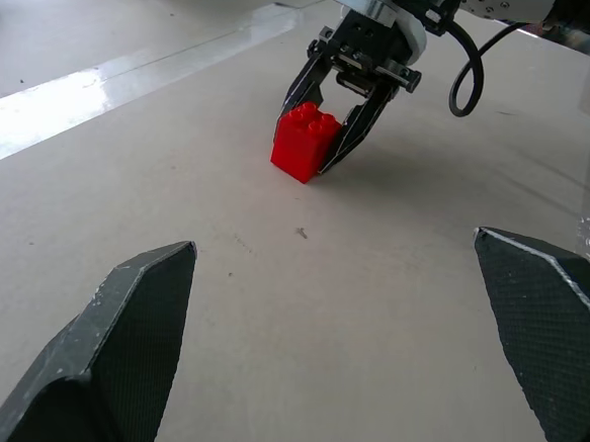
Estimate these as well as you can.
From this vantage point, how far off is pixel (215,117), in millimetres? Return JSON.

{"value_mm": 283}

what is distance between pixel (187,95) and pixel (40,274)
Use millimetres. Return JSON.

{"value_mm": 172}

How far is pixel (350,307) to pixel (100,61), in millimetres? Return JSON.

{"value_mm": 265}

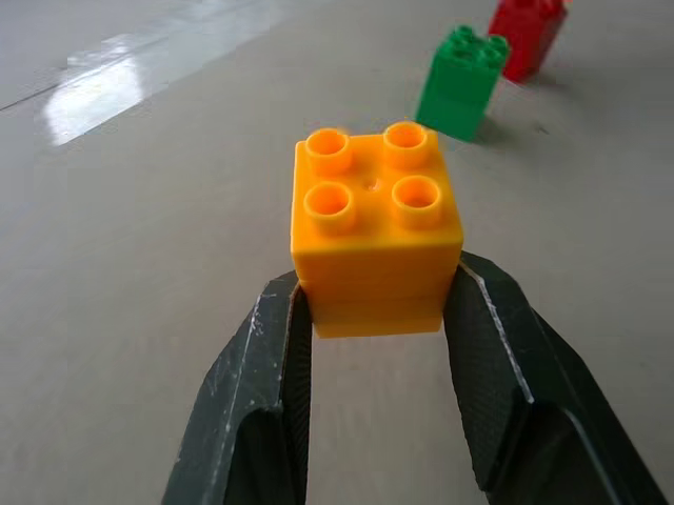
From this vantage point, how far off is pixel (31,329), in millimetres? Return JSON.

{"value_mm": 127}

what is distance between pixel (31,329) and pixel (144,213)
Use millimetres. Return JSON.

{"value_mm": 54}

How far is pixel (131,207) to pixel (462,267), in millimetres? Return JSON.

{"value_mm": 130}

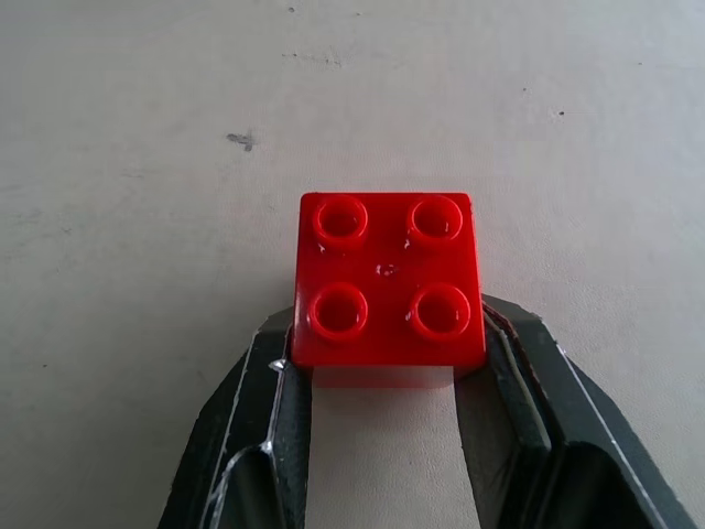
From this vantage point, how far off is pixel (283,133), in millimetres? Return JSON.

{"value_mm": 137}

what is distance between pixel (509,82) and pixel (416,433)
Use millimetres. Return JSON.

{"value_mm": 119}

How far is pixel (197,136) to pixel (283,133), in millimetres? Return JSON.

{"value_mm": 27}

